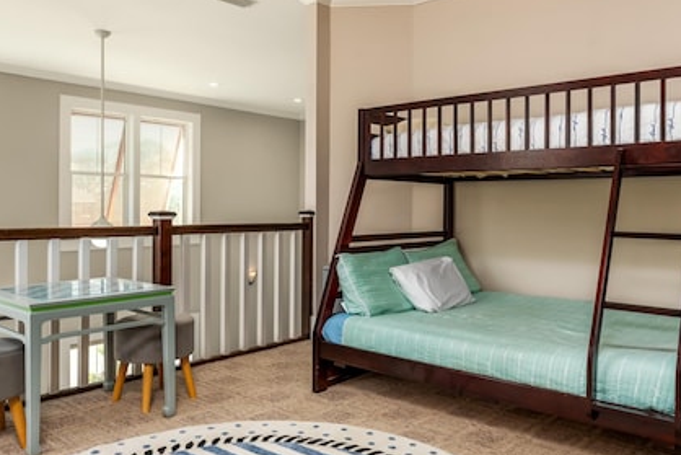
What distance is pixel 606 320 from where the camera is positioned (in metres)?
2.89

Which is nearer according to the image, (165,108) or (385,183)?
(385,183)

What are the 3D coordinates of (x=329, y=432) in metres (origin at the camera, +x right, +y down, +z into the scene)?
(-0.04, 0.93, 2.63)

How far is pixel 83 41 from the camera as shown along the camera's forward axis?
5380 mm

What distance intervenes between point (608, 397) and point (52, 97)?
6.40m

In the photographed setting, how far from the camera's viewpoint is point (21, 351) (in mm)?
2497

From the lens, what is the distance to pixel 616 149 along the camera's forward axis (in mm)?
2440

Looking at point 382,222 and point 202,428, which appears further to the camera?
point 382,222

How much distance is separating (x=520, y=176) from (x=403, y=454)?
2.03 m

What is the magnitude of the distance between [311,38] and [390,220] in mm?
1437

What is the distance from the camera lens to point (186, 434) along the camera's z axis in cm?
264

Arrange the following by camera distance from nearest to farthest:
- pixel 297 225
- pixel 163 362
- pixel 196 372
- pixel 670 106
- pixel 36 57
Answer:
pixel 670 106, pixel 163 362, pixel 196 372, pixel 297 225, pixel 36 57

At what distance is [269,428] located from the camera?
2695mm

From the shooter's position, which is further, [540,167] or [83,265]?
[83,265]

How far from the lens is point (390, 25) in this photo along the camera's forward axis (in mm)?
4257

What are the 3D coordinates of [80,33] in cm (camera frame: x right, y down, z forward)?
(-226, -170, 516)

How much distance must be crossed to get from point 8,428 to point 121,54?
13.3 ft

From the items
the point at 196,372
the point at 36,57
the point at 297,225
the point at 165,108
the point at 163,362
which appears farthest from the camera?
the point at 165,108

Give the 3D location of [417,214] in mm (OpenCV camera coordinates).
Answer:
(596, -100, 4354)

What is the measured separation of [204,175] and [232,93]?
1155 millimetres

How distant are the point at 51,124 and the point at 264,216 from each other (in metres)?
3.10

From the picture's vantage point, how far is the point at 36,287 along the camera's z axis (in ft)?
9.45

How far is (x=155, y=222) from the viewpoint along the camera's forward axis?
363 cm
